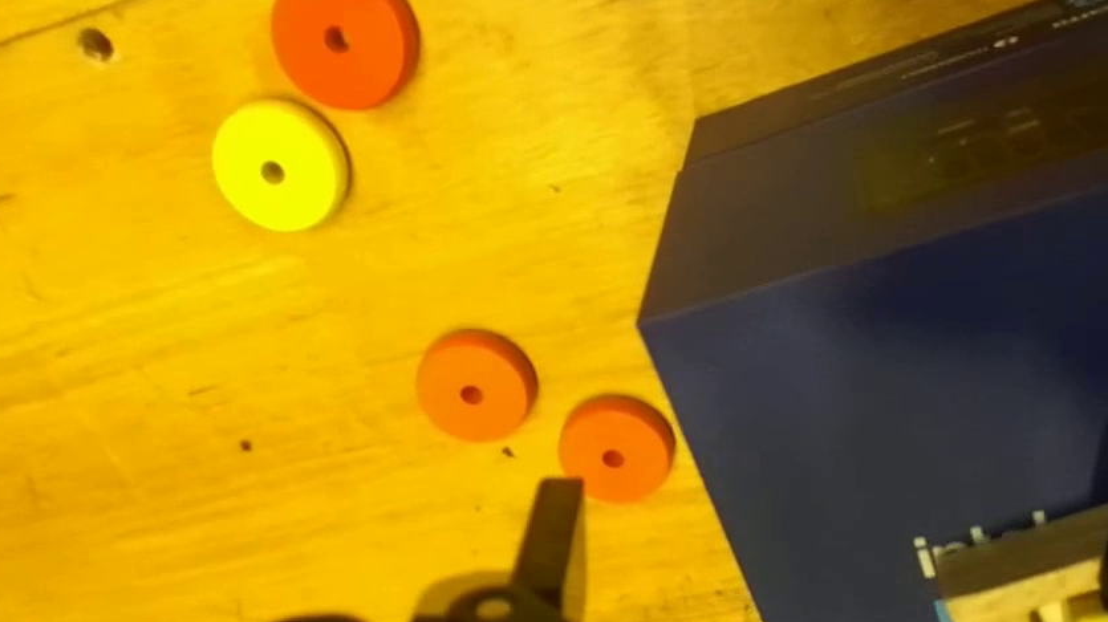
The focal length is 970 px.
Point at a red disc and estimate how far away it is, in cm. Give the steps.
Pixel: (346, 35)
Endpoints: (272, 37), (418, 37)
Span in the image = 418 - 272 = 146 px
Real span ≈ 3.8 cm
Distance from the camera = focal length * real span / span in the image = 970 * 3.8 / 146 = 25.2 cm
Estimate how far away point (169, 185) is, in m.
0.29
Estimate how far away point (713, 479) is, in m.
0.18
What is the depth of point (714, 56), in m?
0.26
